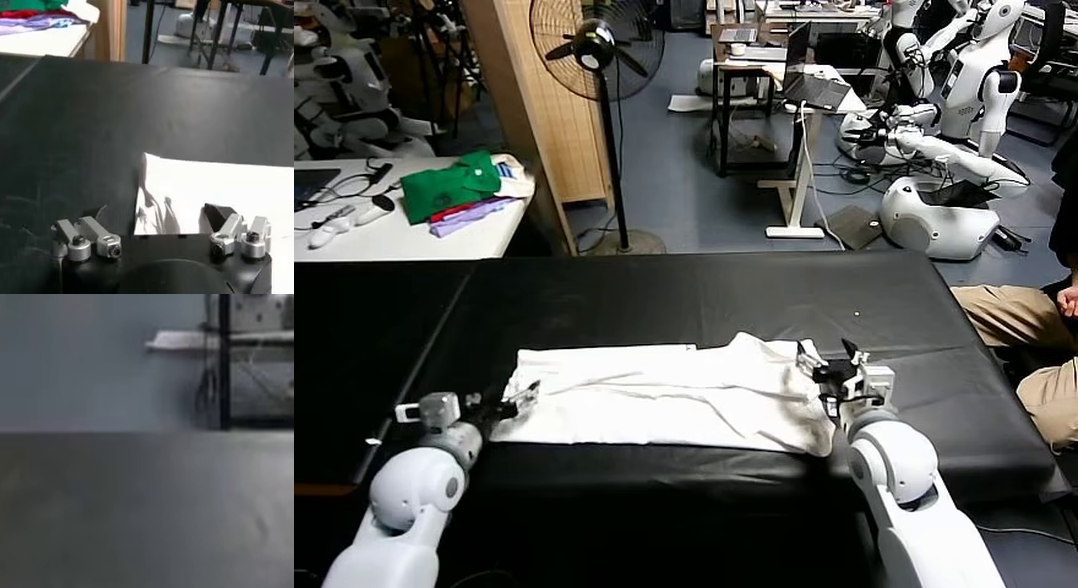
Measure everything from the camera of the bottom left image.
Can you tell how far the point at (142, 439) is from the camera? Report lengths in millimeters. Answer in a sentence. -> Relative to the camera, the point at (142, 439) sits at a depth of 556 mm.
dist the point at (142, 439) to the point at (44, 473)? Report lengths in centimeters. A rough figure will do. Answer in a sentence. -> The vector from the point at (142, 439) to the point at (44, 473) has a length of 9 cm.
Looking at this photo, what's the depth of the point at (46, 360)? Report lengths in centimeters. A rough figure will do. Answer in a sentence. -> In camera coordinates, the point at (46, 360) has a depth of 349 cm.
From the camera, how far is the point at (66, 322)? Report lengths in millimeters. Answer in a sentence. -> Seen from the camera, the point at (66, 322) lies at a depth of 4162 mm.
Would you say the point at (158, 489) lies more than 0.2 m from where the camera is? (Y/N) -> Y.
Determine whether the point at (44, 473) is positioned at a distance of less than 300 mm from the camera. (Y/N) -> N.
